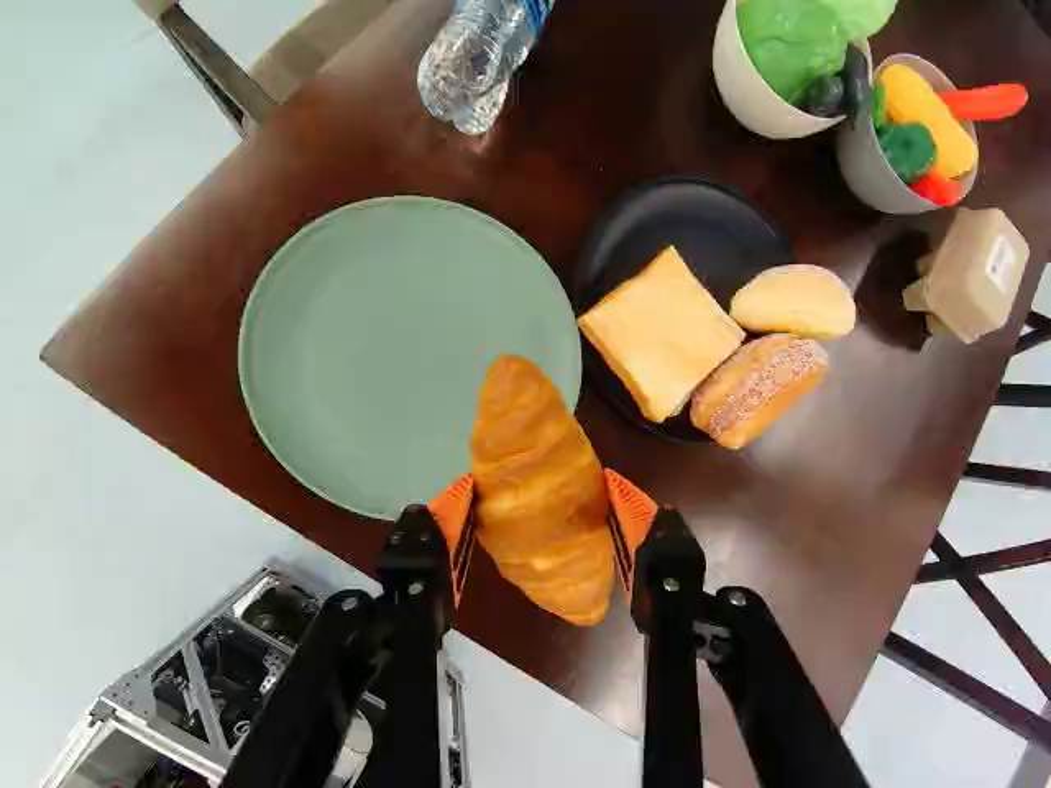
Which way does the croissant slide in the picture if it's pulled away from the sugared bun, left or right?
Left

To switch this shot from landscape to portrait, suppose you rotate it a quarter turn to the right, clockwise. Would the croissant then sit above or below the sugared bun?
Above

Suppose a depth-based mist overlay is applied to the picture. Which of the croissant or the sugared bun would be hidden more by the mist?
The sugared bun

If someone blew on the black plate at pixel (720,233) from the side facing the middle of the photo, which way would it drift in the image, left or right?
Right

